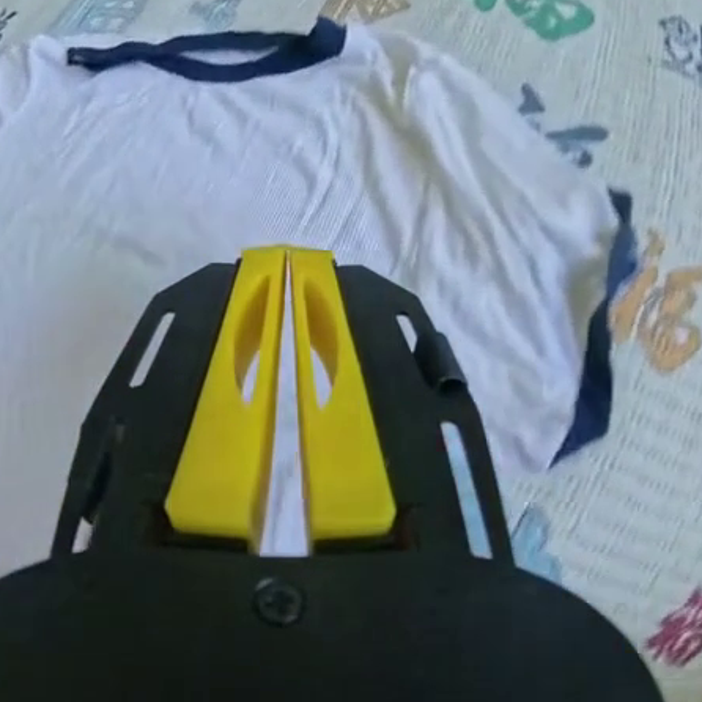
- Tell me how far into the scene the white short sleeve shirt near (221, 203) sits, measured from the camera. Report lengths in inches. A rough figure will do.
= 11
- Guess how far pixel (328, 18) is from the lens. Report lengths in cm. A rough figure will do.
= 29
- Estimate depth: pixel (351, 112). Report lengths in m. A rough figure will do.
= 0.27
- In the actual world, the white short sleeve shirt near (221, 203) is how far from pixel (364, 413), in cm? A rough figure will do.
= 25
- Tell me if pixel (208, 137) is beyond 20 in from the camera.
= No.
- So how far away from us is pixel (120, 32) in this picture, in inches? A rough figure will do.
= 13
